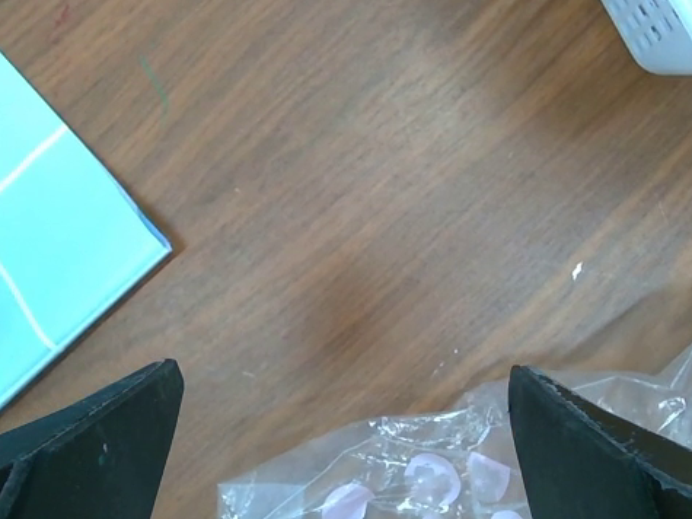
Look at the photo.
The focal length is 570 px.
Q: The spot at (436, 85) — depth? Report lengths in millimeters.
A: 281
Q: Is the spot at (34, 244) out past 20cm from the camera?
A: yep
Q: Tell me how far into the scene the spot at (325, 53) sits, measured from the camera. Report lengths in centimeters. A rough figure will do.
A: 28
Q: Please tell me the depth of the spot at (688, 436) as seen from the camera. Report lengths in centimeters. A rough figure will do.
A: 26
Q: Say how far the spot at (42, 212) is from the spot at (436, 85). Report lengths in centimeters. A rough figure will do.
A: 20
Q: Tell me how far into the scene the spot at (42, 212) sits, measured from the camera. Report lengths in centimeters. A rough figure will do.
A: 28
